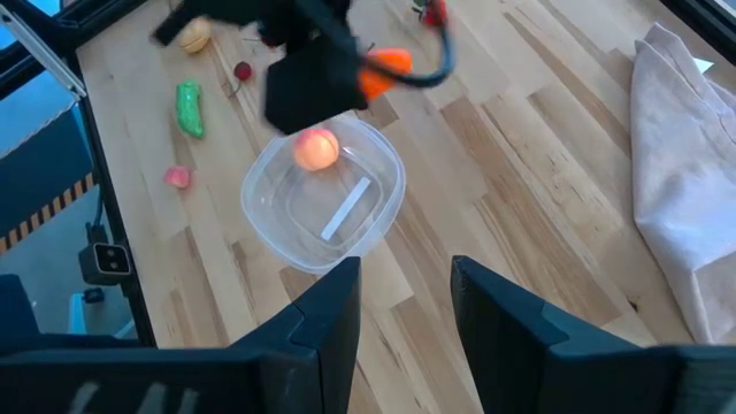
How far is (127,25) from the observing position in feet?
2.045

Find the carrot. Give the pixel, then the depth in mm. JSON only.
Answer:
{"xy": [385, 71], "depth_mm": 250}

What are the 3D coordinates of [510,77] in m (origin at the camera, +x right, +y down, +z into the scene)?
(0.163, -0.158, 0.446)

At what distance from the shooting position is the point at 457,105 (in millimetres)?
452

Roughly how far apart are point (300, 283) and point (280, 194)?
11.6 centimetres

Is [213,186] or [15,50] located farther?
[15,50]

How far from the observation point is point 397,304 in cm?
40.8

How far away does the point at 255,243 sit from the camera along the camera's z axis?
0.465 m

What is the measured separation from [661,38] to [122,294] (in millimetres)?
708

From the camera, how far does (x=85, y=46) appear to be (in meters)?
0.635

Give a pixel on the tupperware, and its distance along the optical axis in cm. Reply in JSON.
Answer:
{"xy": [324, 200], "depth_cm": 45.8}

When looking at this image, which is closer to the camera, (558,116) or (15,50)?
(558,116)

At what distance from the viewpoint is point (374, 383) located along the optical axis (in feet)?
1.284

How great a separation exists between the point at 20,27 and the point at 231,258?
48.1 centimetres

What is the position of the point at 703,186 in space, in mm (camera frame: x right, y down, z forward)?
(315, -21, 353)

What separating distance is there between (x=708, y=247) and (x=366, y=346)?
1.104 feet

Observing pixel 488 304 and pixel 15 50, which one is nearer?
pixel 488 304

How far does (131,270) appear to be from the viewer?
1.600ft

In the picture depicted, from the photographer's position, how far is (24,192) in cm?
175.4
